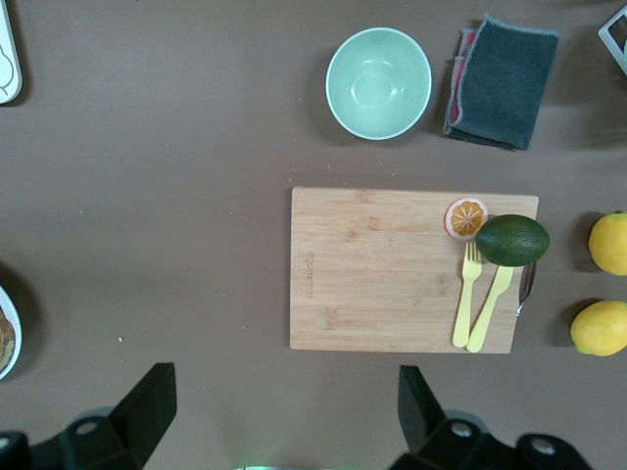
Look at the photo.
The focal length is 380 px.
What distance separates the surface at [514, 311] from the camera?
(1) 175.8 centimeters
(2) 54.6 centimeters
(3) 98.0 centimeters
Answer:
2
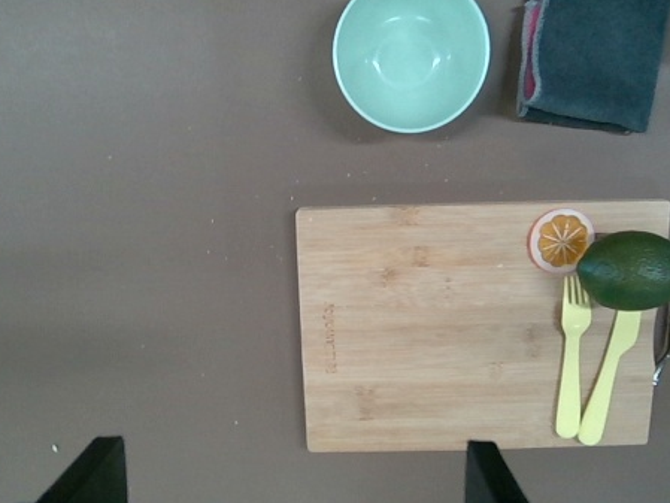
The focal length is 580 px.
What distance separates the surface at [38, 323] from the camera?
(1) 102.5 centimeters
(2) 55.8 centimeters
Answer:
2
